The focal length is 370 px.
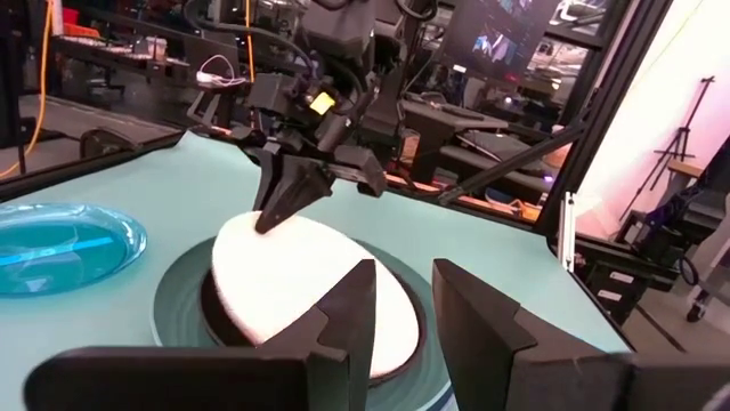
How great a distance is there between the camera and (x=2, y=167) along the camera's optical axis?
6.602 ft

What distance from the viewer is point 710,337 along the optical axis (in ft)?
7.23

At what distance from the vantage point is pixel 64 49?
5.884 ft

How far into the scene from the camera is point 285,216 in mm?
351

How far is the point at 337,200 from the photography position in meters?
0.62

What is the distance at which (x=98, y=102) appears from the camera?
3.11 meters

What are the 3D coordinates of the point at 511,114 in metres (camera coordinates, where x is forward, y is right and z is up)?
(3.646, 1.418, 0.937)

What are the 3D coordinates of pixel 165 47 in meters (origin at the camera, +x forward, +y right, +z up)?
(2.001, -1.107, 0.885)

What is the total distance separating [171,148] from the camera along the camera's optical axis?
2.096ft

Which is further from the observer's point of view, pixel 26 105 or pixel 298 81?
pixel 26 105

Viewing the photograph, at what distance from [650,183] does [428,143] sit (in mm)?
2826

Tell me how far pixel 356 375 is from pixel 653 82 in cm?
374.4

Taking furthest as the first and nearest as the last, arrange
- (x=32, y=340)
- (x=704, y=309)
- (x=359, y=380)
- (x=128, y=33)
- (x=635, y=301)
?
(x=704, y=309), (x=128, y=33), (x=635, y=301), (x=32, y=340), (x=359, y=380)

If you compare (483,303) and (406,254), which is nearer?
(483,303)

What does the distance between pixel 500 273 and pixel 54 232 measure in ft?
1.75

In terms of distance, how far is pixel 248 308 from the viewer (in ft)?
0.88

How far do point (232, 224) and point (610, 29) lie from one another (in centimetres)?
388.6
